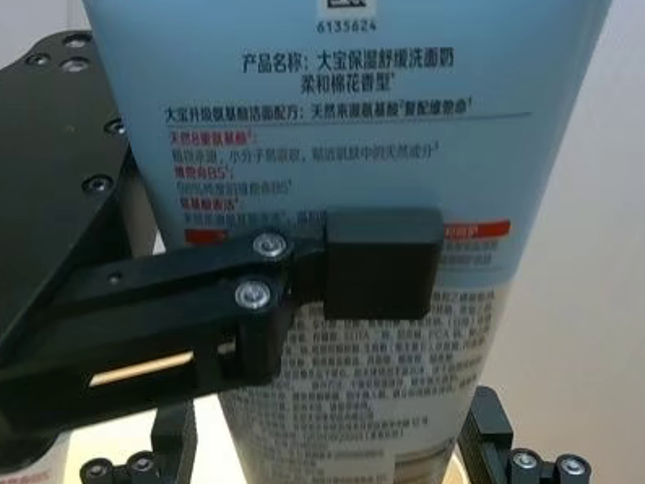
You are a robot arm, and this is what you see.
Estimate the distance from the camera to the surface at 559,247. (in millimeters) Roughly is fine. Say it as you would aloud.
Three hundred twenty-three millimetres.
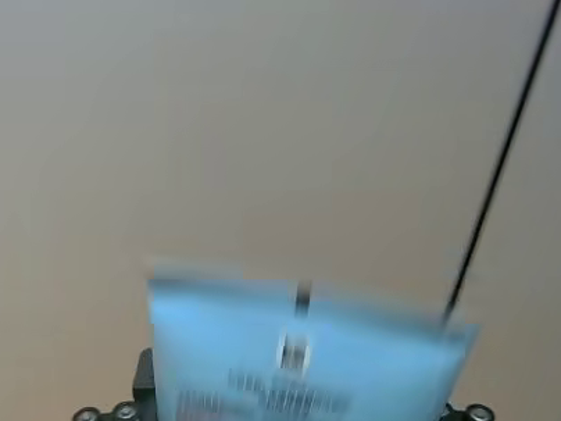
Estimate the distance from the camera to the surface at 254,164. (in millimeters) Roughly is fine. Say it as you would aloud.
Two hundred twenty-four millimetres.
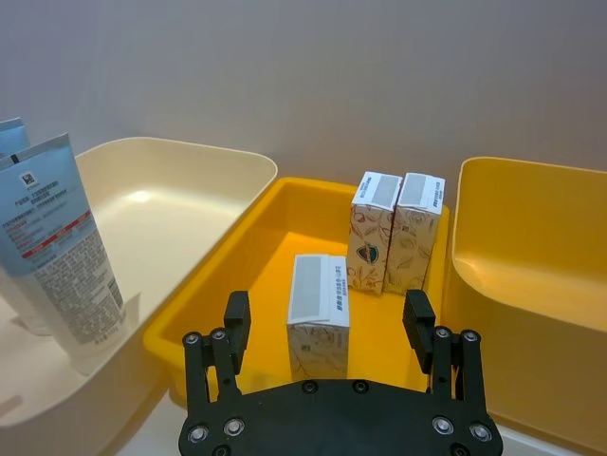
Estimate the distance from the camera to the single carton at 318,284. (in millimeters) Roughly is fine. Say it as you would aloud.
Two hundred twenty-eight millimetres.
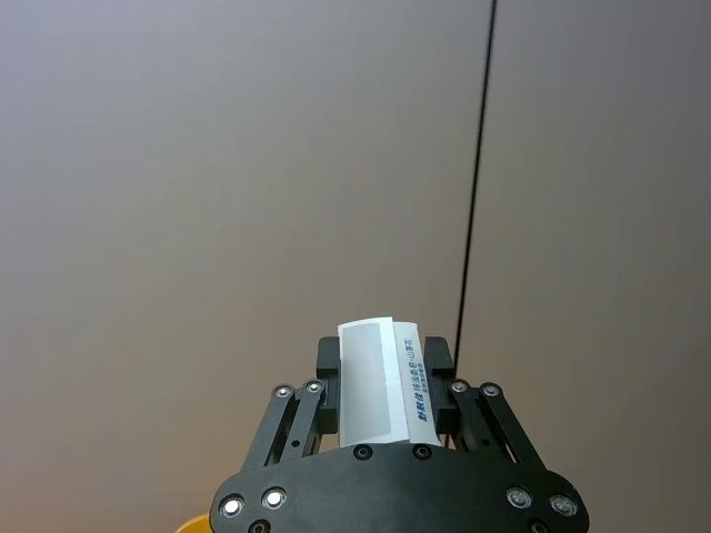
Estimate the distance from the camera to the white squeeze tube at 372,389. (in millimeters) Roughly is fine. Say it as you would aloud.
One hundred fifty-three millimetres.
